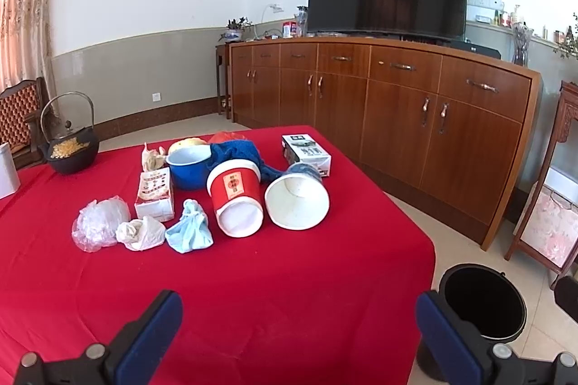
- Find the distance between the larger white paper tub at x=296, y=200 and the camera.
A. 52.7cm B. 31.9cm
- B
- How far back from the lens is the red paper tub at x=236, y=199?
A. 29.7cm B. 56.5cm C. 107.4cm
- A
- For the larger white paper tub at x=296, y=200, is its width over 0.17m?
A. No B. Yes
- A
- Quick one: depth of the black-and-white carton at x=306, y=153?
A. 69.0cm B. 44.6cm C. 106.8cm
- B
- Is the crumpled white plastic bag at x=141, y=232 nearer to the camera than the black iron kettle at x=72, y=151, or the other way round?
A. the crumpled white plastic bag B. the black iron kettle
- A
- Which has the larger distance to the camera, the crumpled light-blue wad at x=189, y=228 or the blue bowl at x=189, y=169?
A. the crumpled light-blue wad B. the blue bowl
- B
